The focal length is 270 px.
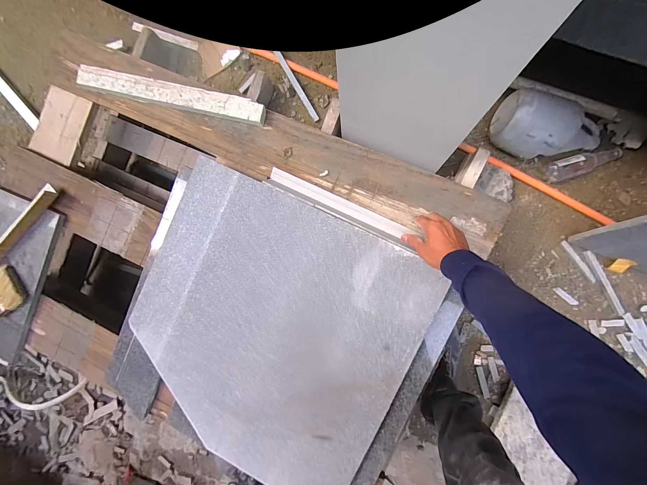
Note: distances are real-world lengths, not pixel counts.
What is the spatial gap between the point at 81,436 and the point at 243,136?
143.6 centimetres

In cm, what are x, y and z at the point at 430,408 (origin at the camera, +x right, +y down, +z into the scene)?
(27.9, 43.3, 71.3)

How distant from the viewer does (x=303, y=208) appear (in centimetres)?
58.3

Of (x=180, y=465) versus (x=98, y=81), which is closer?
(x=98, y=81)

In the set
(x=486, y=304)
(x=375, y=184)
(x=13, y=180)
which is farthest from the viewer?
(x=13, y=180)

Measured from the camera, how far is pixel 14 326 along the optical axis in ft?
2.457

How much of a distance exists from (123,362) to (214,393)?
263 mm

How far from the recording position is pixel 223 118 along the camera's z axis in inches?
24.72

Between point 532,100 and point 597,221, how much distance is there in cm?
38.6

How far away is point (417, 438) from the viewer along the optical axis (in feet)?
2.978

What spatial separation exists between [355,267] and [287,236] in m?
0.162

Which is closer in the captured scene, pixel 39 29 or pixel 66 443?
pixel 39 29

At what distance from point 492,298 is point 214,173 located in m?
0.572

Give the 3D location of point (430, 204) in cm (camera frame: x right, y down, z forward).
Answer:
(22.7, -7.9, 57.6)

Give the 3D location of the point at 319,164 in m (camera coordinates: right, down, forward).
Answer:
(-0.008, -0.175, 0.609)

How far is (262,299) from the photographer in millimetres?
608

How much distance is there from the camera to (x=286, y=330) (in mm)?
605

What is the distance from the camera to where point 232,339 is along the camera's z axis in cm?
62.4

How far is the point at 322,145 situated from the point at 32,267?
822 mm

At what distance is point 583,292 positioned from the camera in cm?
80.1

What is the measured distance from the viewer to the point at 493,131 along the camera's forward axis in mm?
745

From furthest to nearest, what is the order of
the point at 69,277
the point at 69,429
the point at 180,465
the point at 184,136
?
the point at 69,429, the point at 180,465, the point at 69,277, the point at 184,136

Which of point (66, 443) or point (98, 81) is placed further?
point (66, 443)
